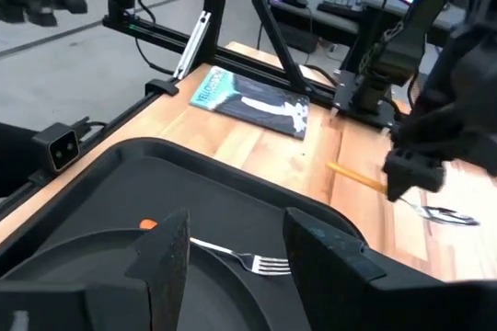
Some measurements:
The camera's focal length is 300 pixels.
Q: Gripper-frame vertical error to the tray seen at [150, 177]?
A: The gripper's vertical error to the tray seen at [150, 177], expressed in its own frame, is 0.096 meters down.
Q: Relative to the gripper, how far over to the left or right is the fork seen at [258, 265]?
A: I'd say 0.039 meters right.
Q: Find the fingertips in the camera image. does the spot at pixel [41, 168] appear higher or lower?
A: In the camera image, the spot at pixel [41, 168] appears higher than the fingertips.
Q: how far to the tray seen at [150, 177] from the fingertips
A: The fingertips are 0.300 meters from the tray seen at [150, 177].
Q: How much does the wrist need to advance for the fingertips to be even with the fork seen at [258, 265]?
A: 0.174 meters along the approach axis.
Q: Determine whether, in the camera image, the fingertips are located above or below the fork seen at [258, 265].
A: The fingertips appear above the fork seen at [258, 265] in the camera image.
